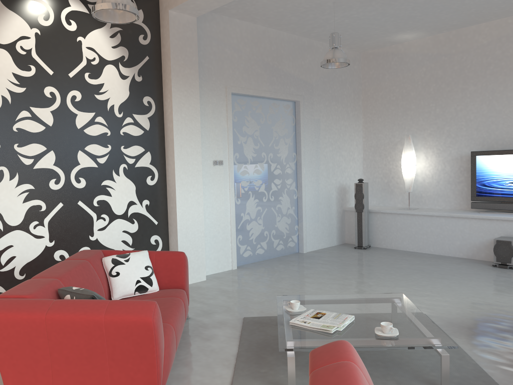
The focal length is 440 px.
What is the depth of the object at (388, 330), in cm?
294.6
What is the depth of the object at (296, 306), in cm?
348.6
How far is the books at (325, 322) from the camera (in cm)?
319.7
